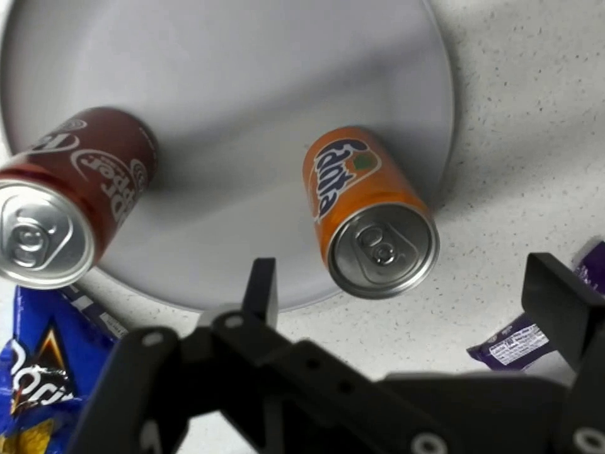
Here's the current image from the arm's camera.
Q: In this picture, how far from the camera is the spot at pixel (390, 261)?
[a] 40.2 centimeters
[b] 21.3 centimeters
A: b
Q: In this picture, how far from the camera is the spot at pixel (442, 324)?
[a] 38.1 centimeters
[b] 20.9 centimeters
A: a
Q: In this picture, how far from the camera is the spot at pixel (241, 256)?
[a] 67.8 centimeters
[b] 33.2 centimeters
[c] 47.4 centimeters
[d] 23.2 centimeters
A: b
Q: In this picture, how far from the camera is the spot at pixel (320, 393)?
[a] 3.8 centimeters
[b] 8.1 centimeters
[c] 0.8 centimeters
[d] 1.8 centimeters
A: b
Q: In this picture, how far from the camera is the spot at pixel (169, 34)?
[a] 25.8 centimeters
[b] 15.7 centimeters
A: a
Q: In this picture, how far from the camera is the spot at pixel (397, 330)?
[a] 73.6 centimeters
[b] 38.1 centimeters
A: b
